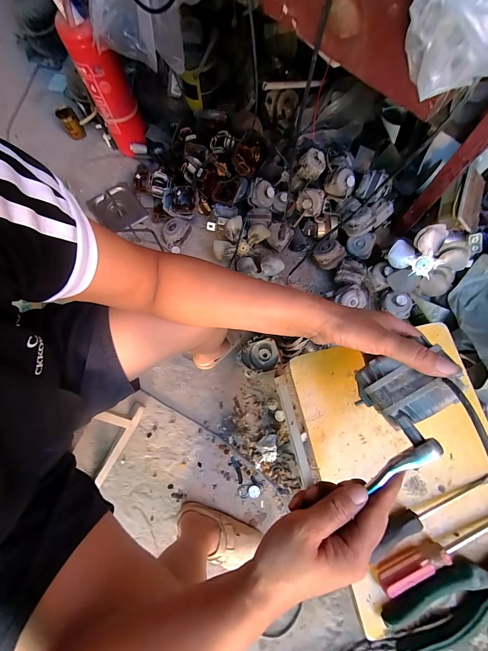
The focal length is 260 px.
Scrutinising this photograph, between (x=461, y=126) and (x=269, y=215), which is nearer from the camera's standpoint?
(x=461, y=126)

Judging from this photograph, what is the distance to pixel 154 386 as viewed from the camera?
2.619ft

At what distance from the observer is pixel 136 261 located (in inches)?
10.85

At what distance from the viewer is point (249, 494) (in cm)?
71.8

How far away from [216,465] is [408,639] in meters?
0.51

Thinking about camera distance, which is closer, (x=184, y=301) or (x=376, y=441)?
(x=184, y=301)

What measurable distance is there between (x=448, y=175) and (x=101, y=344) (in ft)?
2.74

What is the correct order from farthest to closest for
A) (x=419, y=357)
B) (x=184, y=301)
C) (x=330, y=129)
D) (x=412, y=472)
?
(x=330, y=129) → (x=412, y=472) → (x=184, y=301) → (x=419, y=357)

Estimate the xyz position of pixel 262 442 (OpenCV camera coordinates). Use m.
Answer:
(0.053, 0.330, 0.745)

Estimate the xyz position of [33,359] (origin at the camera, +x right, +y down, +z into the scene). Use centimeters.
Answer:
(-17.1, 2.8, 21.4)

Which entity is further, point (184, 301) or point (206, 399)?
point (206, 399)

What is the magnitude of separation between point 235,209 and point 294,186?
0.22 meters

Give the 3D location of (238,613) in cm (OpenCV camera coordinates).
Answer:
(-0.4, 22.2, 20.4)

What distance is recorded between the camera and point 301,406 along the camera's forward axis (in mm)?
363

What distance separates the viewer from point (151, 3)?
0.45m

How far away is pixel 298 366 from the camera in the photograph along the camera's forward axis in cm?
37.6

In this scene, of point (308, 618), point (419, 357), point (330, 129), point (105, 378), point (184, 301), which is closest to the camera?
point (419, 357)

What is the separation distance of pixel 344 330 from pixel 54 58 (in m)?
1.62

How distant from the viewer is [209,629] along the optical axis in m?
0.20

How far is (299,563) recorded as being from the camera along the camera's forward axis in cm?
20.0

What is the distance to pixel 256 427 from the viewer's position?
759mm

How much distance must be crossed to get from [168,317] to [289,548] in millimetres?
259

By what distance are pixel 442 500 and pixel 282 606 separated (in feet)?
0.83
